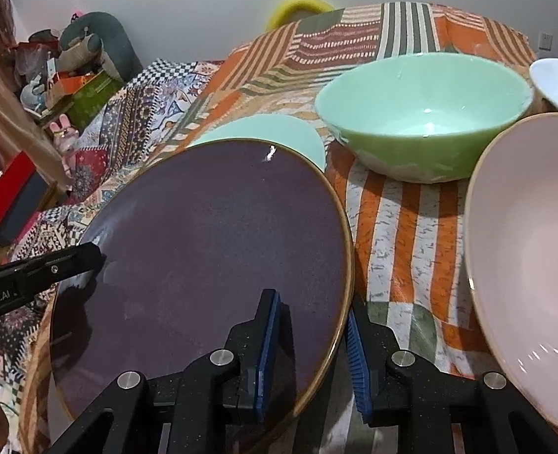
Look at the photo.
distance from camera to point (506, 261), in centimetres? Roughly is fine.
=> 12 centimetres
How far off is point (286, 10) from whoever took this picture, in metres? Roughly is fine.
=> 1.12 metres
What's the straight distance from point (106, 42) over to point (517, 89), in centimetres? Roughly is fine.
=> 170 centimetres
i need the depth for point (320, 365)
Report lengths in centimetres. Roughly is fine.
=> 10 centimetres
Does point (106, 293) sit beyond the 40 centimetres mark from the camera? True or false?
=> false
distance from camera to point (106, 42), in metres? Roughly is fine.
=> 1.17 metres
